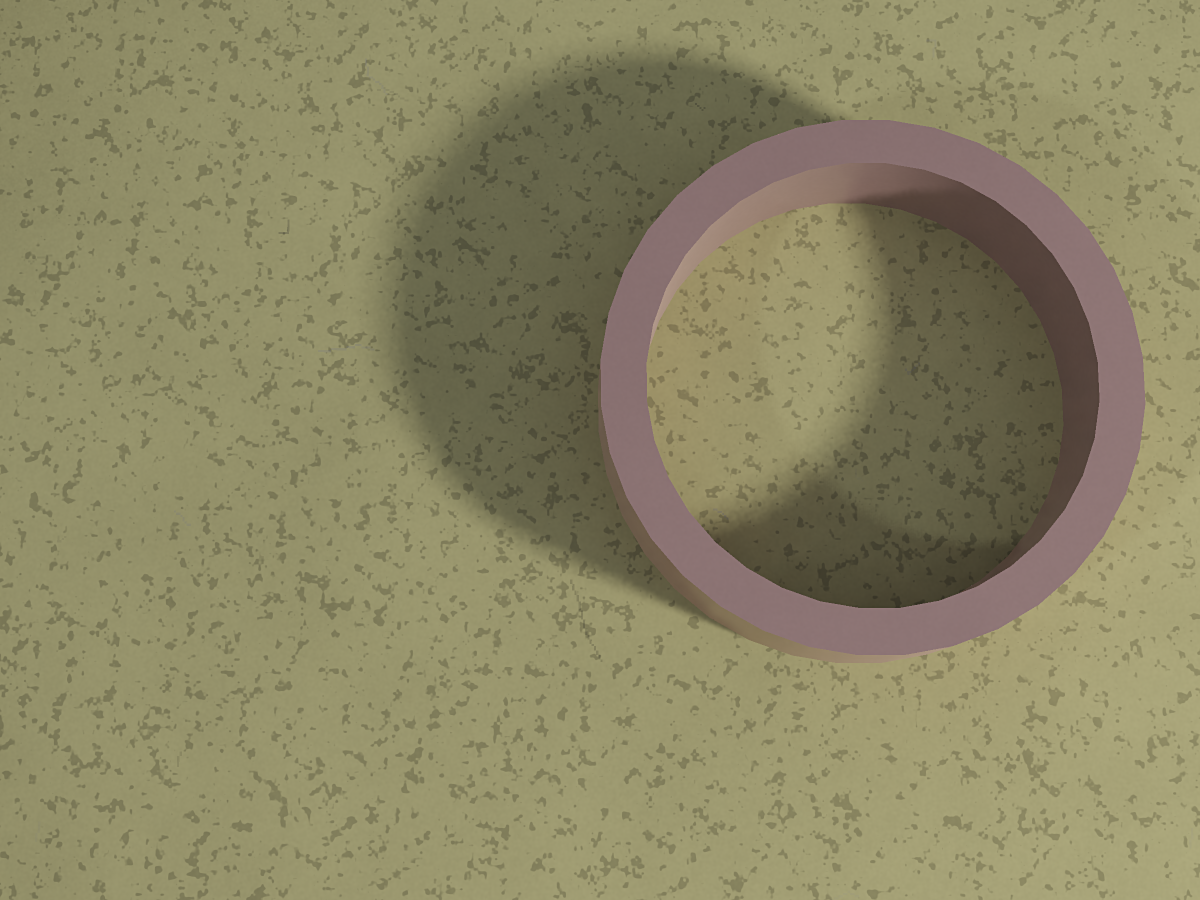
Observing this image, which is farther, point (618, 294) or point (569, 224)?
point (569, 224)

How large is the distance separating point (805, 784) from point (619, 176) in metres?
0.114

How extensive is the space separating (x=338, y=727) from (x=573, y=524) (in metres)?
0.054

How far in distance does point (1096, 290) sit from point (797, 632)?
0.077 metres

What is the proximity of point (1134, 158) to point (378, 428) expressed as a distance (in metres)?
0.147

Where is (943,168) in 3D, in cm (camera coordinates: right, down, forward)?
(5.8, -4.8, 33.4)

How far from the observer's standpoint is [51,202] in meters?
0.355

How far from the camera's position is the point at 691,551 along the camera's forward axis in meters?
0.322

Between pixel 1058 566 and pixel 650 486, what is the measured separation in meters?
0.068

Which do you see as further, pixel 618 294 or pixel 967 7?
pixel 967 7

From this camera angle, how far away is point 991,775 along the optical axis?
13.43 inches

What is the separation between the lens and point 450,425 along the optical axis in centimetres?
34.9

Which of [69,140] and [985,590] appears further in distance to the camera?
[69,140]

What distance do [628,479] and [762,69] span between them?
0.287ft

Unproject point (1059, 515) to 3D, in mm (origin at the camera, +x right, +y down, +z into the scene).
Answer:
(76, 11, 325)

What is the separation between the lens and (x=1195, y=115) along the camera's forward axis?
36.1 cm

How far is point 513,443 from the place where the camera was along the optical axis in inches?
13.74

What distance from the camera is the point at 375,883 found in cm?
33.6

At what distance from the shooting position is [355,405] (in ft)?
1.147

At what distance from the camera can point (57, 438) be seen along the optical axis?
0.348 m

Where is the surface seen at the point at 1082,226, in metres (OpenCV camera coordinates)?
(0.082, -0.038, 0.332)
